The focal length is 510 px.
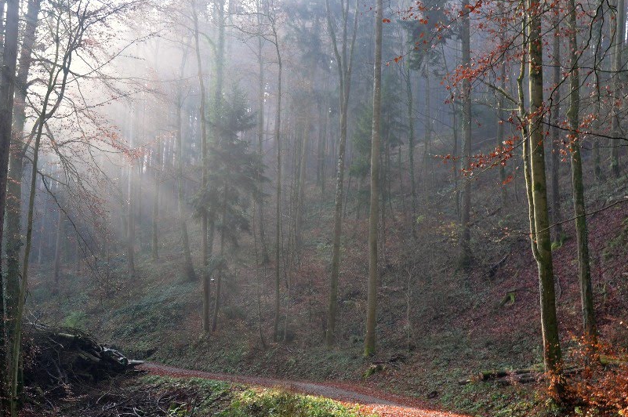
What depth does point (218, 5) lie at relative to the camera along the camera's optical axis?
2604cm

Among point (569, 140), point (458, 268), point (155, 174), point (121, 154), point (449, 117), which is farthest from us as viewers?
point (449, 117)

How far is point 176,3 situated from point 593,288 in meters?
14.7

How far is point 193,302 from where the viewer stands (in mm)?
25028

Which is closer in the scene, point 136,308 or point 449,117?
point 136,308

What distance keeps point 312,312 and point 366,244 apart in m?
6.17

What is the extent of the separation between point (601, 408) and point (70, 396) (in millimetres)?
11348

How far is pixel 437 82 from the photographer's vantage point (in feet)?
155

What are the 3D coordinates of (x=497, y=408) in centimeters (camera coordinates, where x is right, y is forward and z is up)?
(375, 1077, -409)

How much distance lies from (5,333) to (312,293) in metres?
13.0

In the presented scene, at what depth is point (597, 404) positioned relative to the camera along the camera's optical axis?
27.2ft

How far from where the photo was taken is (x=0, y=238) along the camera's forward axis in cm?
967

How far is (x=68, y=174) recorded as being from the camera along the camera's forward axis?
11.1 metres

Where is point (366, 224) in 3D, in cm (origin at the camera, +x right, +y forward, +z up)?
(285, 2802, -86)

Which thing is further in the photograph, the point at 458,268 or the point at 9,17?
the point at 458,268

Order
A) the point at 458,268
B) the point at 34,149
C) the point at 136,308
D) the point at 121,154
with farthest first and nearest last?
the point at 136,308 → the point at 458,268 → the point at 121,154 → the point at 34,149

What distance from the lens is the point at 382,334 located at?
18.5m

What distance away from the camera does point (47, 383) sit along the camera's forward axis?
42.4ft

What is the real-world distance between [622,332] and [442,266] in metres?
9.12

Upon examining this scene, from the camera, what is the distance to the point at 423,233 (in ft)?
76.1

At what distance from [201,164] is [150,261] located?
11.3 meters

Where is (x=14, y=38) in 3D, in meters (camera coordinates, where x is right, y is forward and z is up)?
(-6.15, 10.27, 3.50)

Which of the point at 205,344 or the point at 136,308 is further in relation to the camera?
the point at 136,308
